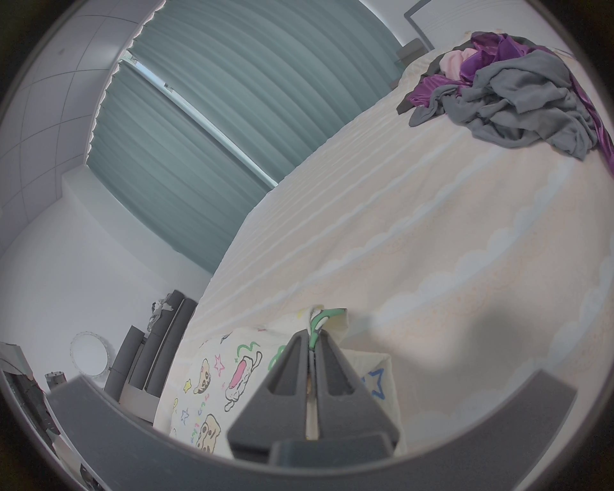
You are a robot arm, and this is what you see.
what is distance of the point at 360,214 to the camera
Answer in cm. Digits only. 20.6
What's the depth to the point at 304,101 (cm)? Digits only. 109.3
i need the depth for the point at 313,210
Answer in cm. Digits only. 33.3
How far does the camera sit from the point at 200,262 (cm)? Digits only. 204.3
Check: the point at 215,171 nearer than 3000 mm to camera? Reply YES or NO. YES
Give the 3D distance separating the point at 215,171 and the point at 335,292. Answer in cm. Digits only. 172.2
